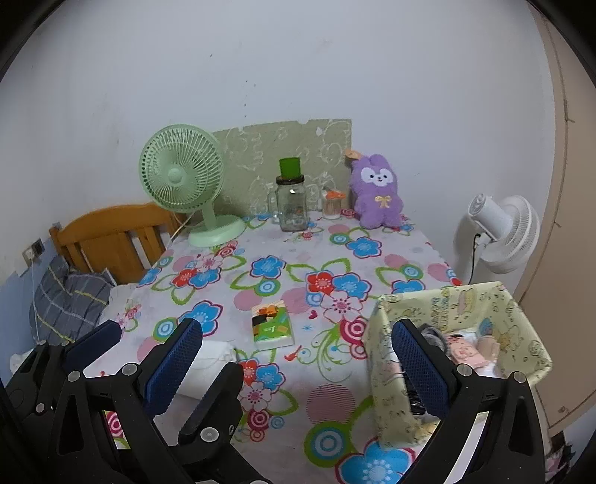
Q1. Is the spot at pixel (368,334) or is the spot at pixel (240,166) the farther one from the camera?
A1. spot at pixel (240,166)

Q2. If you measured from the camera, would the spot at pixel (133,334) or the fabric basket at (465,298) be closer?
A2. fabric basket at (465,298)

Q3. Along the optical axis, what's the offset from the spot at pixel (426,371) to the spot at pixel (158,175)? (Unit: inches) Number only.
A3. 13.9

